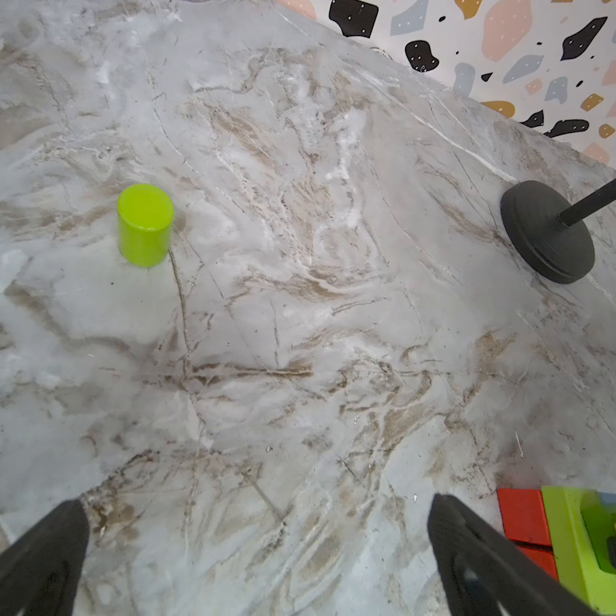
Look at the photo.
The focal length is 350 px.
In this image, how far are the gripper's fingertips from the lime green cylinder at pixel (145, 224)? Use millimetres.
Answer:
149 mm
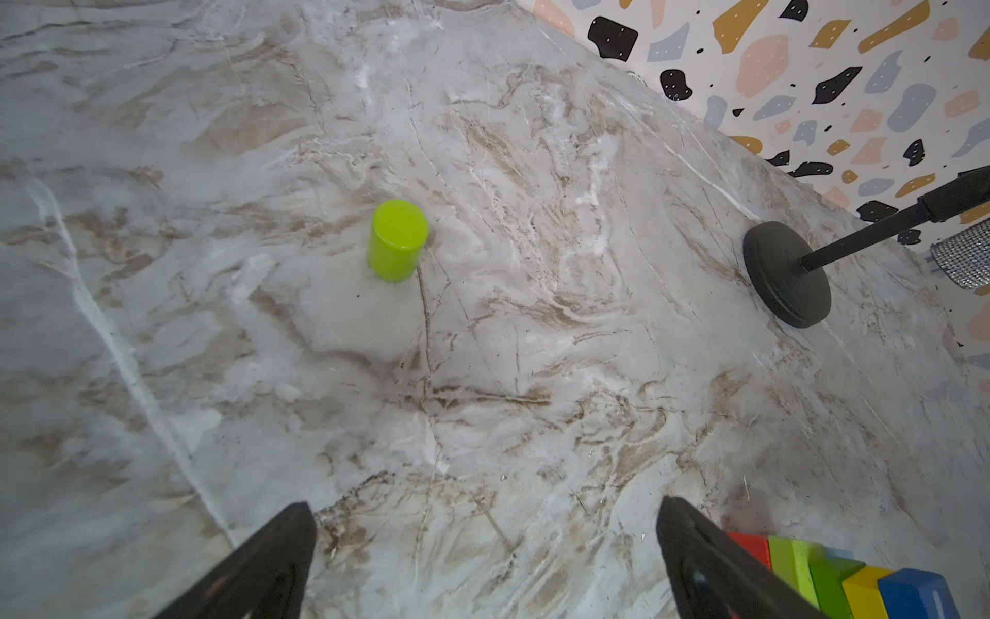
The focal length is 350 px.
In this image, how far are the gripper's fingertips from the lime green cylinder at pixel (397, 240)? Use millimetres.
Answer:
137 mm
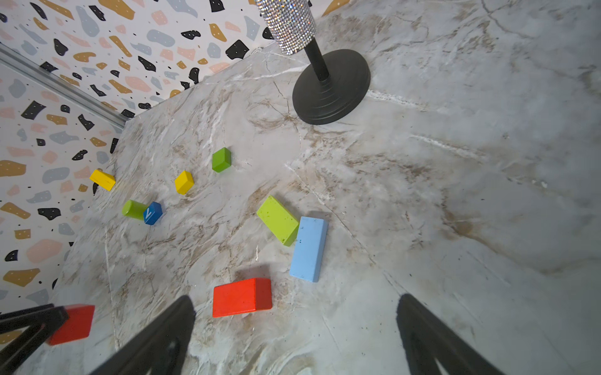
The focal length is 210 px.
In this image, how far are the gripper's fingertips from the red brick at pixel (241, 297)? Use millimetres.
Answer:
150 mm
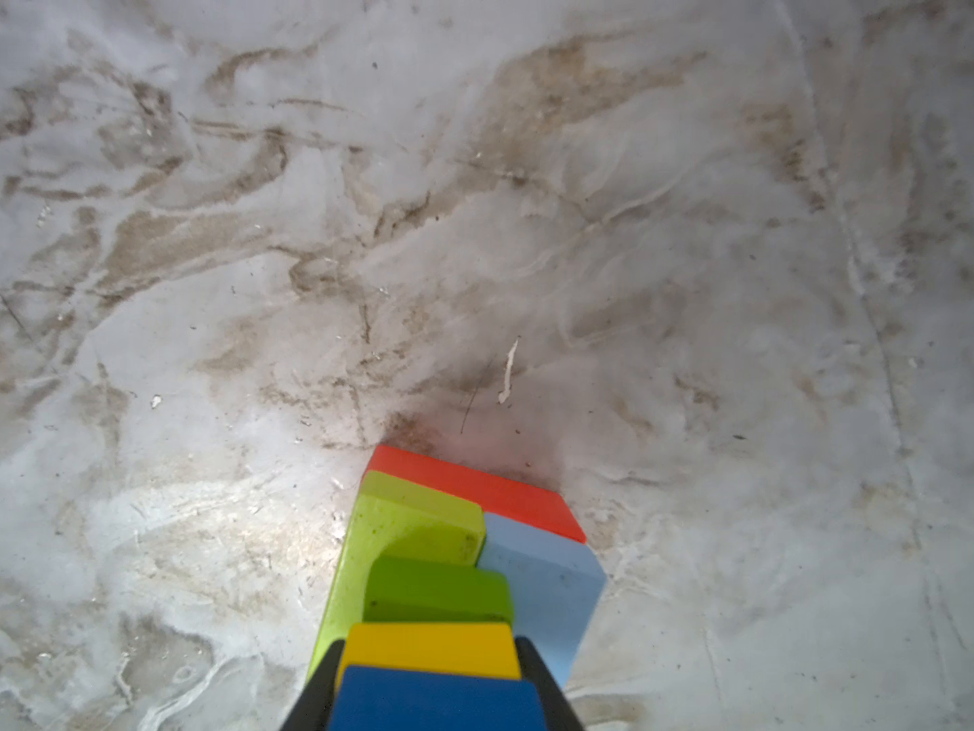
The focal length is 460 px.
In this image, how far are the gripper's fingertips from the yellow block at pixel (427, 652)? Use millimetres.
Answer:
20 mm
